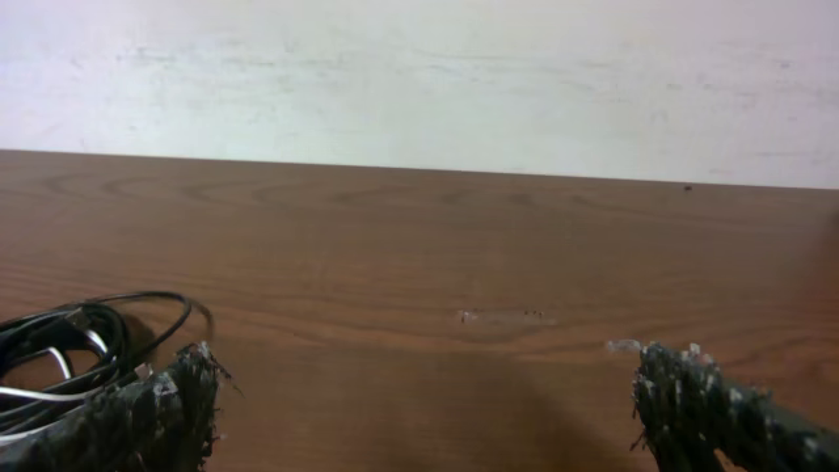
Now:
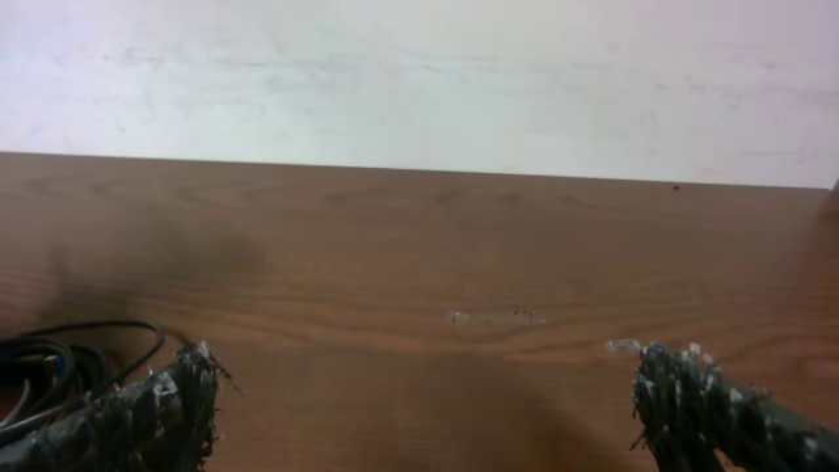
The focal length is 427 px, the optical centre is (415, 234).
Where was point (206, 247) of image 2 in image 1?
[216, 245]
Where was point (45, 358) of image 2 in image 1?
moved
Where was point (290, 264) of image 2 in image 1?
[299, 262]
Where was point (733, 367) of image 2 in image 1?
[745, 370]
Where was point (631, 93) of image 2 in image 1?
[641, 93]
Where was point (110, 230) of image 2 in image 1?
[123, 228]
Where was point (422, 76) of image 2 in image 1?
[431, 76]
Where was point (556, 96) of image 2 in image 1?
[565, 95]
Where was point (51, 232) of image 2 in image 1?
[65, 230]
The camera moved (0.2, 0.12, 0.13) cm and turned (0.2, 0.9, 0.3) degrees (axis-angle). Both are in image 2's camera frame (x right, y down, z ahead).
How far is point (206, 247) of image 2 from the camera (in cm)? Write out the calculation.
Same point in image 1: (216, 245)
Lens distortion: small
Without the rotation = (216, 245) rotated by (-0.2, -0.9, -0.3) degrees = (208, 248)
Parallax in x = 208 - 206 = 2 px, too small to triangulate
Depth by eye: about 43.6 cm
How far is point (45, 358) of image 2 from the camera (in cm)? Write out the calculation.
Same point in image 1: it moved, so can't triangulate
Depth by eye: about 29.4 cm
